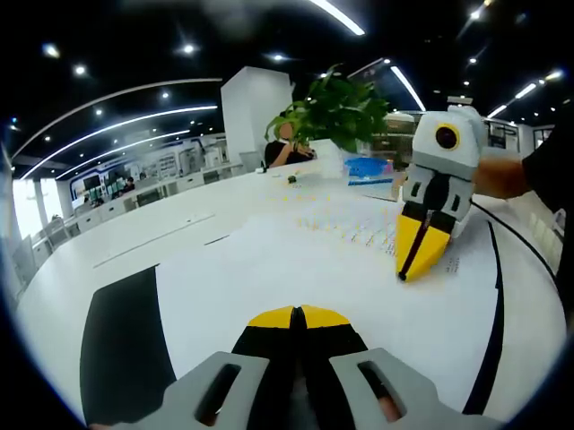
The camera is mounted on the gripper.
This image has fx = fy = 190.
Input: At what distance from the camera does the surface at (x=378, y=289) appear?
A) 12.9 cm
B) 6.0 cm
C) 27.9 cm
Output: A) 12.9 cm
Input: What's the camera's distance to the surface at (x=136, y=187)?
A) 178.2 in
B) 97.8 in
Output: B) 97.8 in
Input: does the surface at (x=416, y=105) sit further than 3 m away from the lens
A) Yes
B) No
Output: A) Yes
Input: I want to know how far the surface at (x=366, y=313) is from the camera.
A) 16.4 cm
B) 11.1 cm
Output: B) 11.1 cm
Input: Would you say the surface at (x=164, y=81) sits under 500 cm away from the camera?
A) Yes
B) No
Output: A) Yes
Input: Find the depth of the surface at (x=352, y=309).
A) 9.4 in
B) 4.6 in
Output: B) 4.6 in
